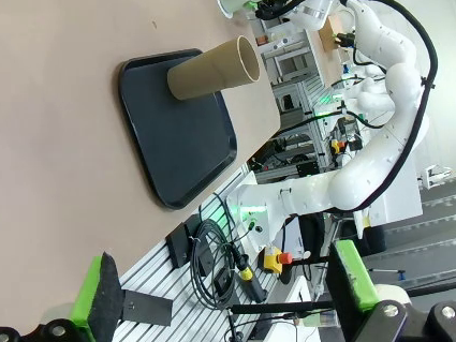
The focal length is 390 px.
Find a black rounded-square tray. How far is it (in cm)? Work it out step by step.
Location: (186, 144)
Endpoints: (155, 56), (203, 189)
Span in pixels = √((203 − 155)² + (189 − 56)²) = 141 px
Real span ≈ 26.6 cm
Distance from the camera = focal length × real span ÷ span in pixels = 390 × 26.6 ÷ 141 = 73.6 cm
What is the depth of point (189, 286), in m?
0.88
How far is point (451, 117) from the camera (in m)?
4.23
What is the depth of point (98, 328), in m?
0.11
